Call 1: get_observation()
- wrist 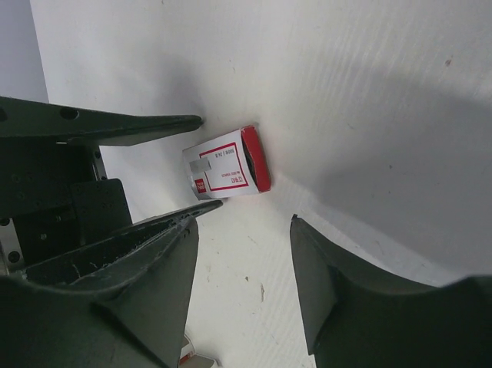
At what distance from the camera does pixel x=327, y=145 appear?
About 14.3 centimeters.
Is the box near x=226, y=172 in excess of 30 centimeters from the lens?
Nope.
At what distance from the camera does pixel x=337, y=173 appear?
About 14.3 centimeters.
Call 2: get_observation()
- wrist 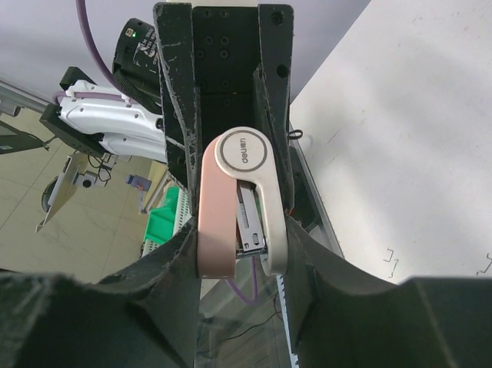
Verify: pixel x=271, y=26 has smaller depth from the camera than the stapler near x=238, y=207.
Nope.
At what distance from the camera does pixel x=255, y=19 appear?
About 18.0 centimeters.
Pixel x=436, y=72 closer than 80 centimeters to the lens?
Yep.
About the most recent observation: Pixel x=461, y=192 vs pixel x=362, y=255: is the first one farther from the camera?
Nope.
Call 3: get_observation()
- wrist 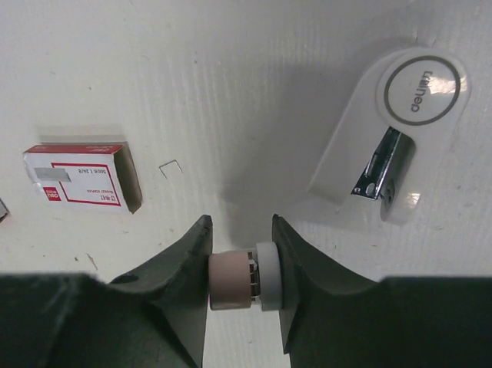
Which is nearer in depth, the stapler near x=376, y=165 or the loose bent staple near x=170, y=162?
The stapler.
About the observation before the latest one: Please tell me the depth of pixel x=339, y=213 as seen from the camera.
About 40.0 centimeters.
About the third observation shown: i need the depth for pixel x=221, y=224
About 17.2 centimeters.
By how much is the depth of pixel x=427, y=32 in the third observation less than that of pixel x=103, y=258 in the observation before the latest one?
244.9 centimeters.
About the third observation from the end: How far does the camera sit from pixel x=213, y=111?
About 20.1 centimeters.
